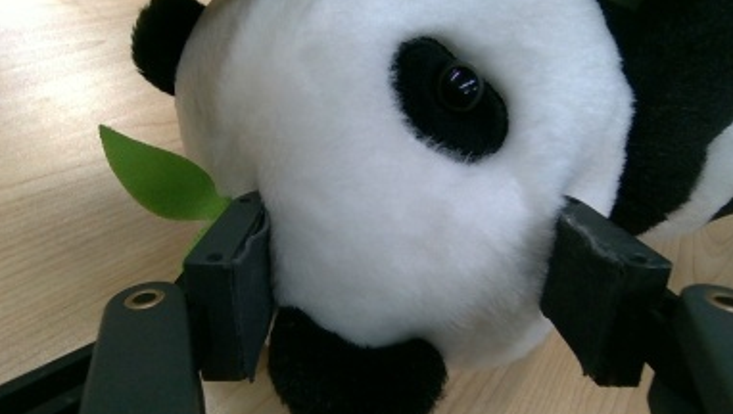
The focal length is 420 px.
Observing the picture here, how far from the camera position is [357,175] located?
2.75 inches

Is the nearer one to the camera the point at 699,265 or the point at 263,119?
the point at 263,119

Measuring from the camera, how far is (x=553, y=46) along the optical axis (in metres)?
0.075

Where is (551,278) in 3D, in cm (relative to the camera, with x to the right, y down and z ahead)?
(3.5, 1.4, 7.9)

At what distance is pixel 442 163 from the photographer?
7.2 centimetres

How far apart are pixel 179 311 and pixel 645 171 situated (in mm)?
98

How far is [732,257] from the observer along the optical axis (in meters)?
0.232

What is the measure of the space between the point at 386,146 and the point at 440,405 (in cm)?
10.2

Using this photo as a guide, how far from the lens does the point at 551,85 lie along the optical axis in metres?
0.075

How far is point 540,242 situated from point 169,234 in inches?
4.86

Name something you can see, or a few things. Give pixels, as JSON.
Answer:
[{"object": "green felt leaf", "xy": [154, 181]}]

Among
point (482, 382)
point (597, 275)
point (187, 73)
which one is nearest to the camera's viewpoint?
point (597, 275)

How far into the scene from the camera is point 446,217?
0.072m

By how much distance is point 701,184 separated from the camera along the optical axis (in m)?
0.095

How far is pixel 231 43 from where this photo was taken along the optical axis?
0.089 meters

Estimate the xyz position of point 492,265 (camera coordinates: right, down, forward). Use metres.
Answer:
(0.023, 0.011, 0.075)

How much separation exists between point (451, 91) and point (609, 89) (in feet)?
0.105

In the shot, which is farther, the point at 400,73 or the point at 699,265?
the point at 699,265
